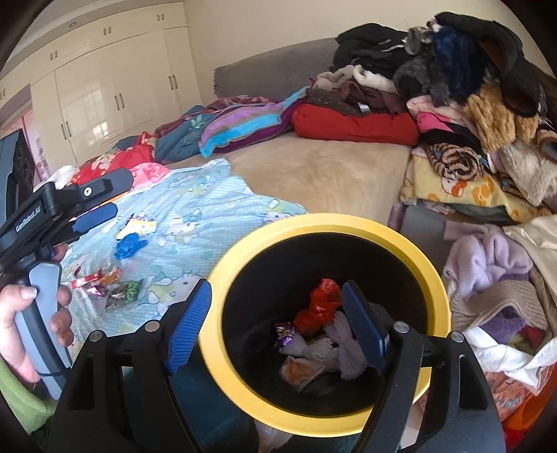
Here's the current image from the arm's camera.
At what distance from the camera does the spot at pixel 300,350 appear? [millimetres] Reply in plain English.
The distance from the camera to the spot at pixel 300,350 comes out to 344 millimeters.

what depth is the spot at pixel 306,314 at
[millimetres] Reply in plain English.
The range from the camera to the spot at pixel 306,314 is 377 millimeters.

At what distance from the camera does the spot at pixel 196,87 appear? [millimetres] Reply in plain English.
The depth at the spot at pixel 196,87 is 2468 millimeters.

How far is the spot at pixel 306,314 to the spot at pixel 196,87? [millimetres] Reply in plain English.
The 3D distance between the spot at pixel 306,314 and the spot at pixel 196,87 comes to 3299 millimeters.

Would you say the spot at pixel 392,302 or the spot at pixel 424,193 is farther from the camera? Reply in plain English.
Checking the spot at pixel 392,302 against the spot at pixel 424,193, the farther from the camera turns out to be the spot at pixel 424,193.

